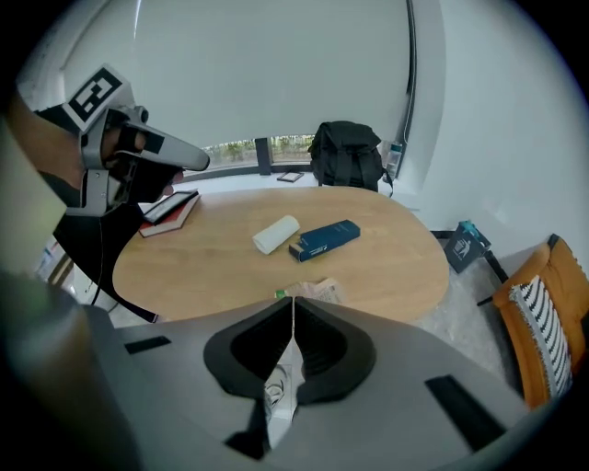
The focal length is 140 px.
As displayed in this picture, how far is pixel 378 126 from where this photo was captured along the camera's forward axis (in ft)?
2.101

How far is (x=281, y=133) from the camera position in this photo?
2.179ft

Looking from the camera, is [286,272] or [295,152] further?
[295,152]

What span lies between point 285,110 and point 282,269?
0.781 metres

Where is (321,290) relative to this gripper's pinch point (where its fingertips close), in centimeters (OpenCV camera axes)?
(4.9, 4.1, 10.9)

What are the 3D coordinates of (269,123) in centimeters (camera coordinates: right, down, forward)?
(-14.2, -58.4, 62.2)

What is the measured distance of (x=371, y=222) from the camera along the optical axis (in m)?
0.348

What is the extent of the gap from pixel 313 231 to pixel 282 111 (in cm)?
70.9

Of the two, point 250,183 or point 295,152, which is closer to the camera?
point 250,183

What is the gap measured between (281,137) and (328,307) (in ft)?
3.023

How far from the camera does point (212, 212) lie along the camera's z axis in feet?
1.352

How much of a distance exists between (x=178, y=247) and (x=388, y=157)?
1.052 meters

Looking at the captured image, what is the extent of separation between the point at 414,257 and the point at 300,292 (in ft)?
0.860

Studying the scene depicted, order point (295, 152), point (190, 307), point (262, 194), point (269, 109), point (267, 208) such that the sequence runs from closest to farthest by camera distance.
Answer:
point (190, 307) < point (267, 208) < point (262, 194) < point (269, 109) < point (295, 152)

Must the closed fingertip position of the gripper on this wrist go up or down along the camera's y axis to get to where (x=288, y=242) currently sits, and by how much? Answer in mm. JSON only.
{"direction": "up", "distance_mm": 32}

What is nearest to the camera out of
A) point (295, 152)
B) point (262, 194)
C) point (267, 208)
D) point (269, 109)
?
point (267, 208)

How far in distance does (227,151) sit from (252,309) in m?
1.045

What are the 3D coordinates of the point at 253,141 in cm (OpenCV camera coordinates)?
(-26.2, -56.9, 75.0)

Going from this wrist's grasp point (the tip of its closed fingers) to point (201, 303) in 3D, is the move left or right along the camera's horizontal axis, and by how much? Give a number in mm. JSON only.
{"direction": "left", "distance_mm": 156}

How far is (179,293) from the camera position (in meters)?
0.205

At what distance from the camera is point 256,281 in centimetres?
23.3

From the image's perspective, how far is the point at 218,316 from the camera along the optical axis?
6.9 cm

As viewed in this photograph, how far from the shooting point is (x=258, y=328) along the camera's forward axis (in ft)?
0.218

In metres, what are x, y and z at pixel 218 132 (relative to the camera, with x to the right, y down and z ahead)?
(-0.430, -0.564, 0.614)

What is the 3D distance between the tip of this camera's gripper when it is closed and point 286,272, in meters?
0.140

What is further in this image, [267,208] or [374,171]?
[374,171]

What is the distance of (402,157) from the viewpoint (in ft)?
2.347
